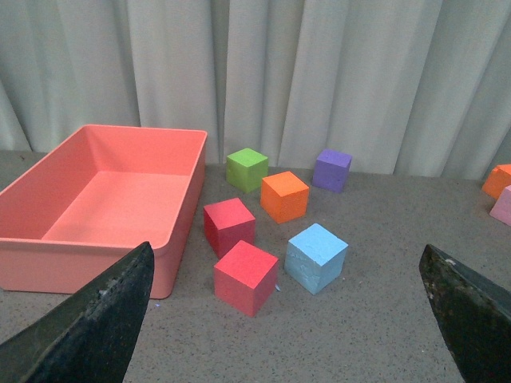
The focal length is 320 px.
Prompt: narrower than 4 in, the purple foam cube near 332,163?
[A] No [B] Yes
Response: [B]

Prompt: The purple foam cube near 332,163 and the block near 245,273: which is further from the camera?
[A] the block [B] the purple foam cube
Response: [B]

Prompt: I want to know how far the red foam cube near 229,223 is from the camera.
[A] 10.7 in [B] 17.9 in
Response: [B]

